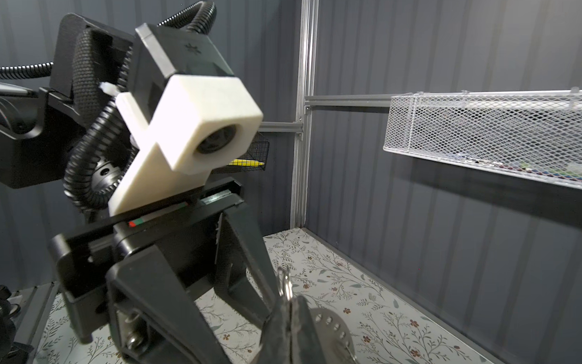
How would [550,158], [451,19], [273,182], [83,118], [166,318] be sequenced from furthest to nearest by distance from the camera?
[273,182] → [451,19] → [550,158] → [83,118] → [166,318]

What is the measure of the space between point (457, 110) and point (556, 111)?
0.122m

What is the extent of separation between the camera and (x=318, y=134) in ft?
2.851

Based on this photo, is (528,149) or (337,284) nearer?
(528,149)

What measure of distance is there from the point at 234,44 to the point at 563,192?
2.673 ft

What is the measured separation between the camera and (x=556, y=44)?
37.2 centimetres

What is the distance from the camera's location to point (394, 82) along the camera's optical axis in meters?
0.608

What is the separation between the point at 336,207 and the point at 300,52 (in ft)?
1.761

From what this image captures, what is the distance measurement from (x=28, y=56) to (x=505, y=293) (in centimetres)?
108.2

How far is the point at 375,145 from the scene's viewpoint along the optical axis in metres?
0.673

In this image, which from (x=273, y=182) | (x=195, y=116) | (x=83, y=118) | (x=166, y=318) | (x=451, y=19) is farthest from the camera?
(x=273, y=182)

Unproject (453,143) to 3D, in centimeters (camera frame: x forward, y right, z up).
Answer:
(42.1, 29.0, 6.6)

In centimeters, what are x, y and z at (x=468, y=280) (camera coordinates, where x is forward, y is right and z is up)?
(51.8, 38.3, -19.8)

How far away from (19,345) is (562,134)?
926 millimetres

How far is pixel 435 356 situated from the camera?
0.468 m

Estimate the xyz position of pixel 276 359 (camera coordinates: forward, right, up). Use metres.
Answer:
(0.065, -0.004, -0.044)

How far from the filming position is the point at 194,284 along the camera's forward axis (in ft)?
0.511

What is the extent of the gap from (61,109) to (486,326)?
73.0cm

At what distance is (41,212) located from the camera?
1.880 feet

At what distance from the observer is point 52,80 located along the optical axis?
0.160 metres

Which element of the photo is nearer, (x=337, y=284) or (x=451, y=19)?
(x=451, y=19)

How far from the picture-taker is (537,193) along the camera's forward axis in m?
0.412

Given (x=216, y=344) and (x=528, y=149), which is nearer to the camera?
(x=216, y=344)
